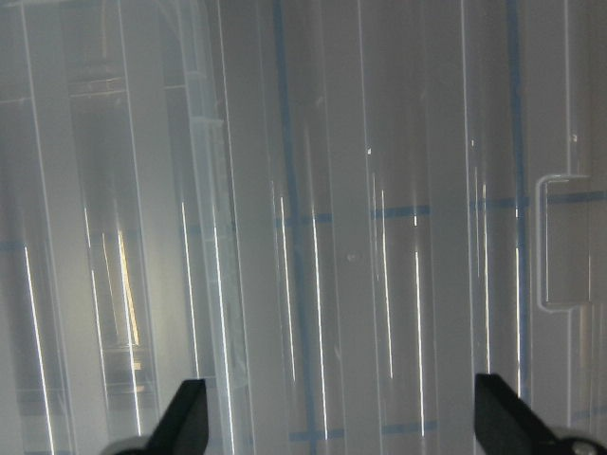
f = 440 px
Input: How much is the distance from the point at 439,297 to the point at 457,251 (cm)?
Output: 5.3
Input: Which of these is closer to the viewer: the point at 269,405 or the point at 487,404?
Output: point at 487,404
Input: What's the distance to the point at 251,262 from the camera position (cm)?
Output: 47.0
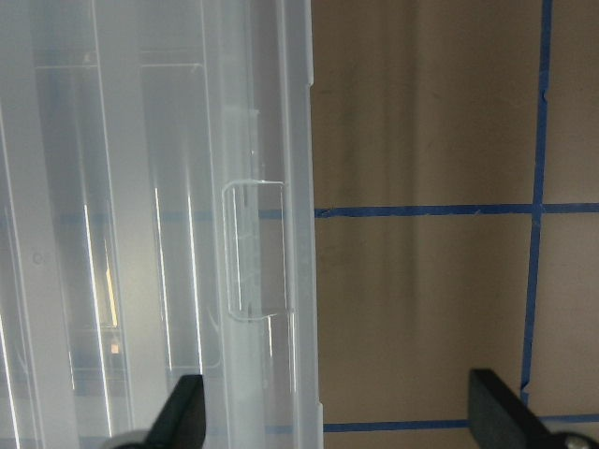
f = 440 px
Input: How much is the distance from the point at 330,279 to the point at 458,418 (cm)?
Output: 21.6
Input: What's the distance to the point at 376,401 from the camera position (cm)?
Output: 48.0
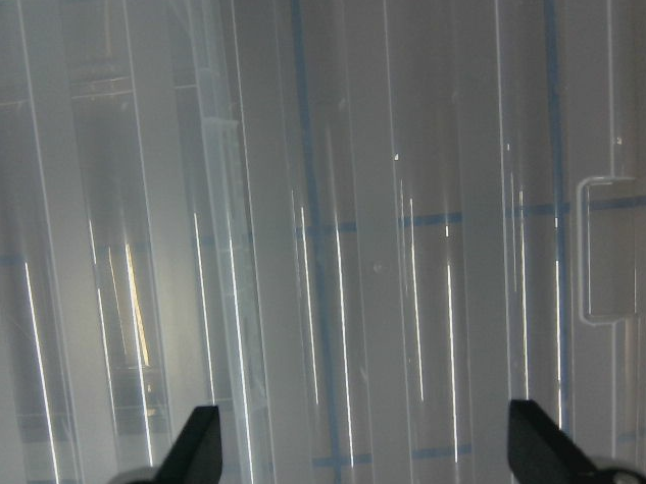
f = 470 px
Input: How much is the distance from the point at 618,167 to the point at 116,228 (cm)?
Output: 49.0
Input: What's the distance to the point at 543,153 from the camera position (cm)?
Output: 45.4
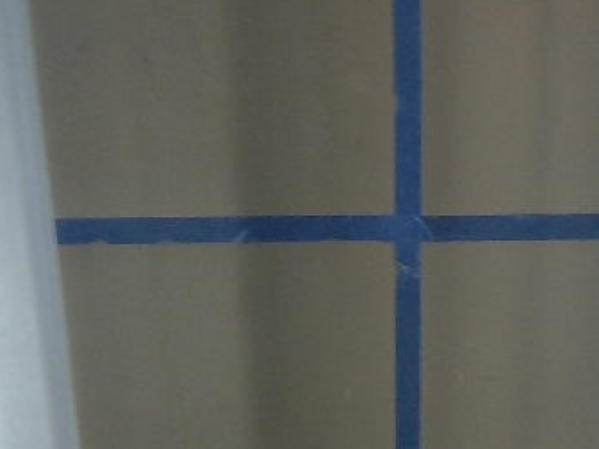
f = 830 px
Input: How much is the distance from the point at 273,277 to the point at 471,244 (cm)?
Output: 7.6
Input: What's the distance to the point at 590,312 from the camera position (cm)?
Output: 31.1
